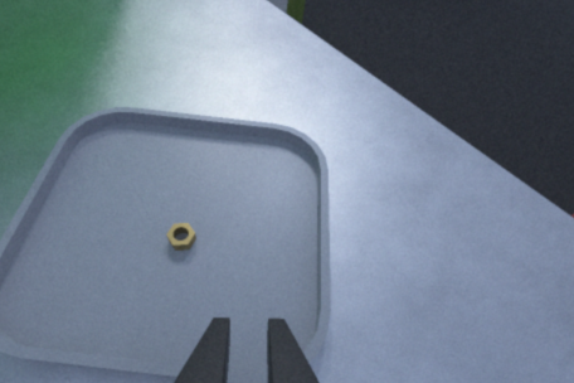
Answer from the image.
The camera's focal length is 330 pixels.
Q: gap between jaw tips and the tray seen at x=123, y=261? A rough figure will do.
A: 108 mm.
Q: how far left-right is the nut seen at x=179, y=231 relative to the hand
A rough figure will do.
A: 48 mm left.
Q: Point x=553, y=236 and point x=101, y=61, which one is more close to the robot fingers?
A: Point x=553, y=236.
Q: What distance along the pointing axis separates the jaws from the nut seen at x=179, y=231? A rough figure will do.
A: 87 mm.
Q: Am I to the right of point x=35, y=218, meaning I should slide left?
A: Yes.
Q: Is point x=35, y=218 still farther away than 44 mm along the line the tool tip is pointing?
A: Yes.
